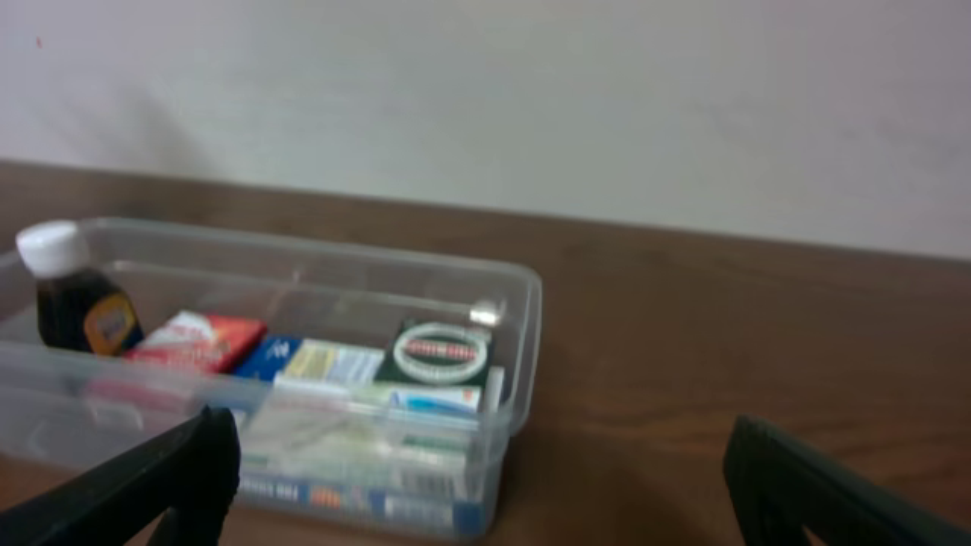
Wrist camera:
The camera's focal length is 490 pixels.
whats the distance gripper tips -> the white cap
31.9cm

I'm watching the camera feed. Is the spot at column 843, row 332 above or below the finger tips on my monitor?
above

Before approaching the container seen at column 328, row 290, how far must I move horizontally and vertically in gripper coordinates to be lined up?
10.8cm left, 8.3cm down

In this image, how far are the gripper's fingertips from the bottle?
32.3cm

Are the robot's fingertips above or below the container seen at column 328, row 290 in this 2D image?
below

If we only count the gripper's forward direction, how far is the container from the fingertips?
23.3cm

